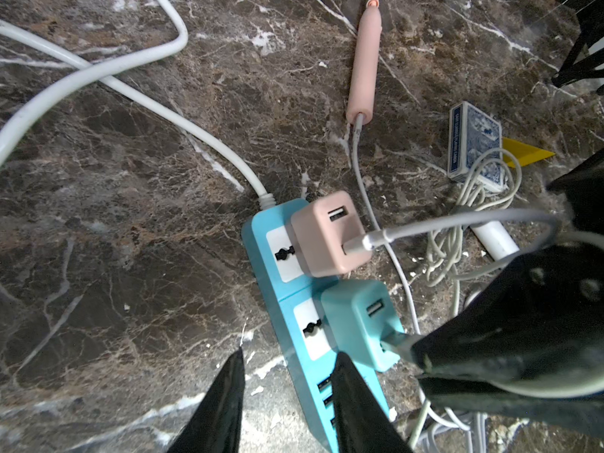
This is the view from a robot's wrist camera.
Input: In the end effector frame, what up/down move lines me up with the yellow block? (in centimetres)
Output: 1.4 centimetres up
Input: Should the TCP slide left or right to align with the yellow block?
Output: Right
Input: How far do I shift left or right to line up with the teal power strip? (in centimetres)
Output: 0.5 centimetres right
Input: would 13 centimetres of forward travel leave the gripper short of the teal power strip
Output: No
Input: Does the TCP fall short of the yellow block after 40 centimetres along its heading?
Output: No
